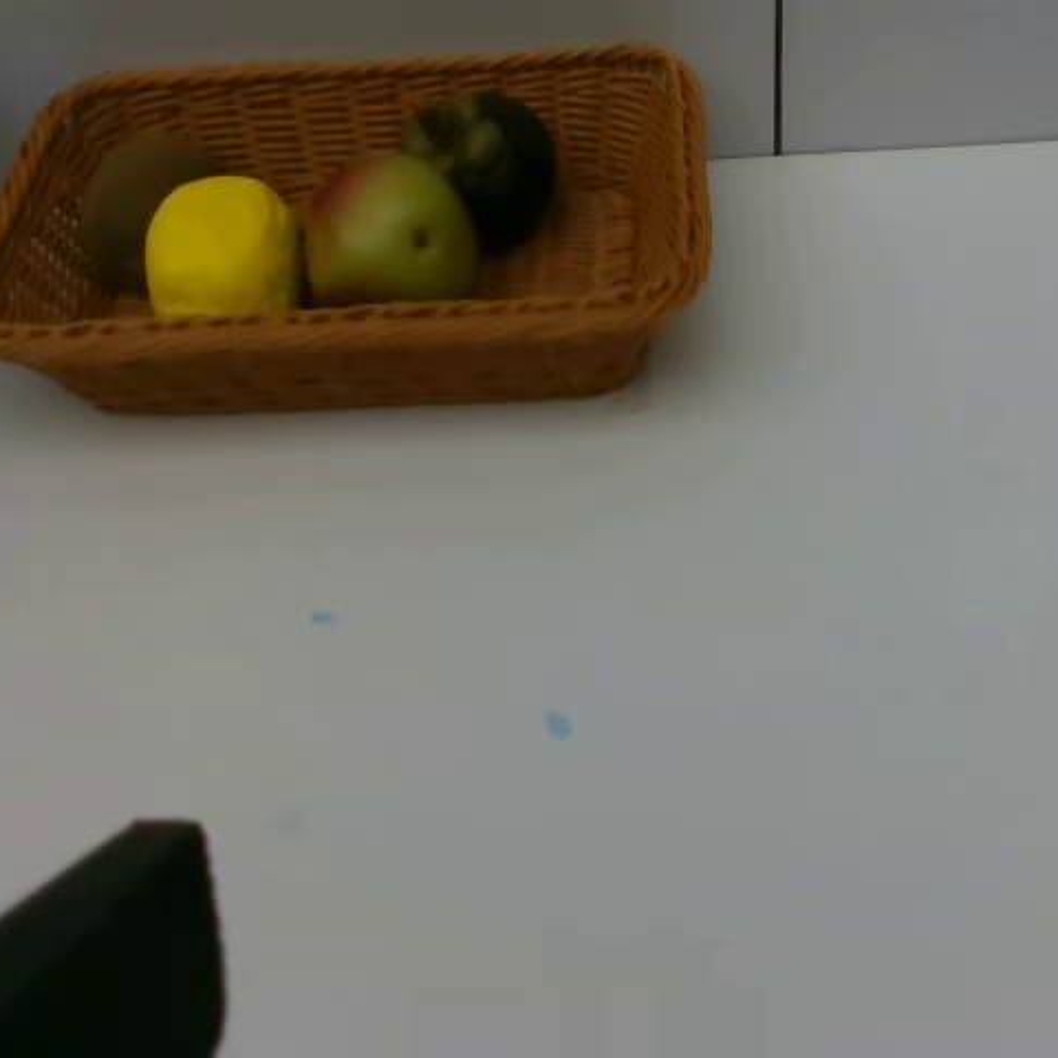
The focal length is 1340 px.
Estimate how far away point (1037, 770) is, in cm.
43.6
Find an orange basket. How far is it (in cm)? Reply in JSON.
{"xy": [353, 364], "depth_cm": 52.4}
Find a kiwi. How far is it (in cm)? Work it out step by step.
Location: (142, 177)
Edge pixels: (93, 265), (183, 137)
Size in the image = √((183 − 93)² + (265 − 137)²) = 156 px
Physical size ≈ 6.9 cm
Distance from the camera = focal length × physical size ÷ size in the image = 1340 × 6.9 ÷ 156 = 59.3 cm
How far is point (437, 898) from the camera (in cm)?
41.2
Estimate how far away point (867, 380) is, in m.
0.561
